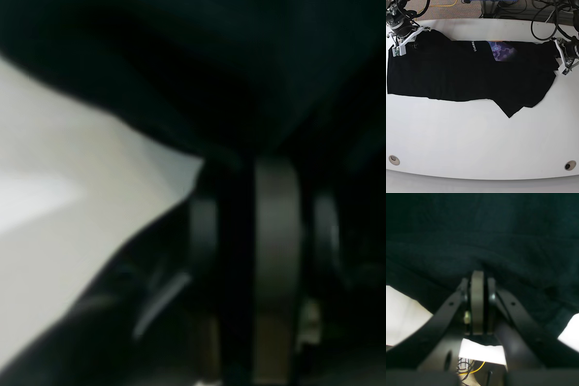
In terms of distance to the camera, between the point at column 65, row 30 and the point at column 24, row 313 the larger belongs to the point at column 24, row 313.
The estimated depth of the point at column 58, row 59 from the camera is 10.6 cm.
The image puts the point at column 222, row 13 at a depth of 10.2 cm.
